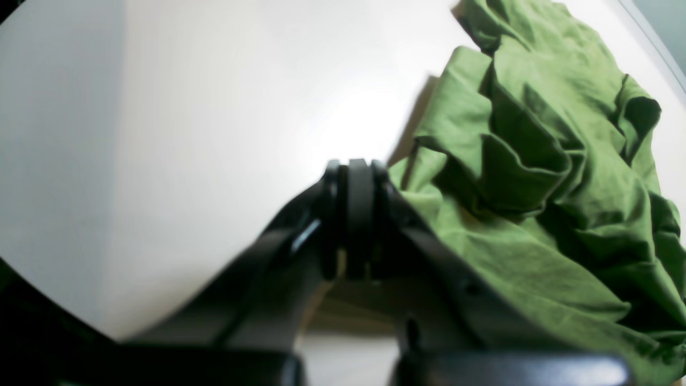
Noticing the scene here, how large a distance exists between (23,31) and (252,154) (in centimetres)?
14.8

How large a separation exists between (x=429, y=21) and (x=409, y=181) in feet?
0.59

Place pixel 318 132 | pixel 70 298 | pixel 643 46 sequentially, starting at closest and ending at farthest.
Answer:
1. pixel 70 298
2. pixel 318 132
3. pixel 643 46

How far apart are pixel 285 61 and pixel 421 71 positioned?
120 mm

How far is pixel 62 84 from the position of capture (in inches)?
6.50

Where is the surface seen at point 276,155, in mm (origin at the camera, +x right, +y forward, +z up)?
(-48, 194, 27)

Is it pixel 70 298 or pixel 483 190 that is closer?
pixel 70 298

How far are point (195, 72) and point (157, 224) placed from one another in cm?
10.2

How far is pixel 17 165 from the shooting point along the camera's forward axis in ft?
0.49

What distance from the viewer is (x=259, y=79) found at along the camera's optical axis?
20.5 centimetres

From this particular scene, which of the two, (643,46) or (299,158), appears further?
(643,46)

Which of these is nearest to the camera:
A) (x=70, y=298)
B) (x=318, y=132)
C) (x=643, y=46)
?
(x=70, y=298)

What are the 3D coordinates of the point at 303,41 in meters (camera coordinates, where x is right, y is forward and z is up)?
(-0.035, 0.226, 0.120)

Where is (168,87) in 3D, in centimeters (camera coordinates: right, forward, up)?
(-11.5, 18.4, 6.9)

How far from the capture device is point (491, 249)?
21.3cm

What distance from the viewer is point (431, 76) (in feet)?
0.86

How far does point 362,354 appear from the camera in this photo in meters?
0.18

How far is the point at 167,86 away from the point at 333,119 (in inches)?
4.31

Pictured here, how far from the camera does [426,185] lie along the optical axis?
0.689 ft

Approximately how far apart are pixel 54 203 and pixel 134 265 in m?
0.05

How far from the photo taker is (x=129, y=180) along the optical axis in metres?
0.16

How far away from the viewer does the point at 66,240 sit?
0.483 ft

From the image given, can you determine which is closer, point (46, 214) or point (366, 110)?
point (46, 214)
